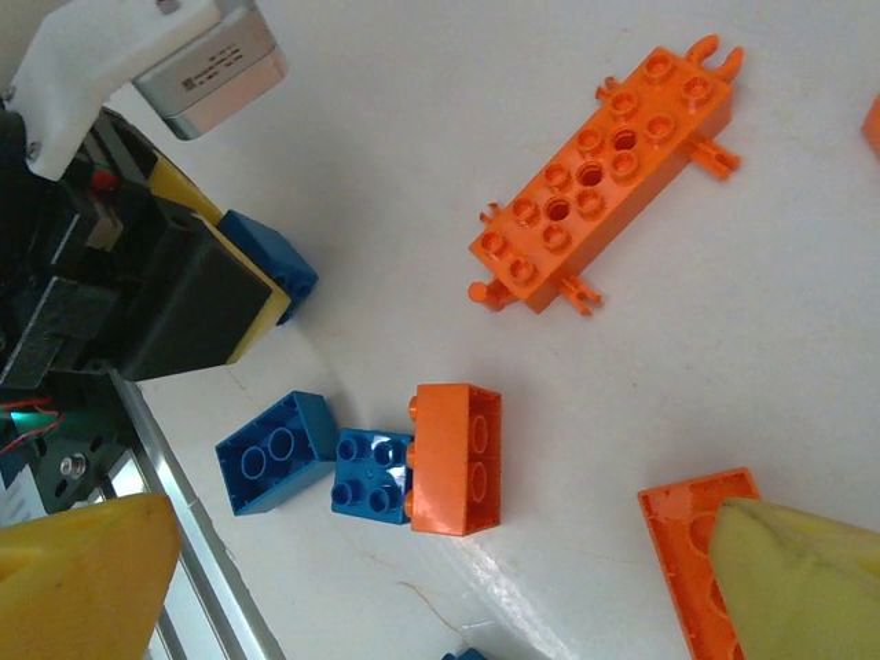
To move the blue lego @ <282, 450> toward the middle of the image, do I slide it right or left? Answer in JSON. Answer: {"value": "right"}
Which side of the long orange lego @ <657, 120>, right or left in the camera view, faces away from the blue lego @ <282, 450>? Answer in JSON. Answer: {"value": "right"}
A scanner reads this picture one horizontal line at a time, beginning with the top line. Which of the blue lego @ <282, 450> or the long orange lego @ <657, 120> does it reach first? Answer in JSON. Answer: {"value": "the long orange lego"}
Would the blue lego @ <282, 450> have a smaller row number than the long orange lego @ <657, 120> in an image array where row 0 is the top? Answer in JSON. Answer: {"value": "no"}
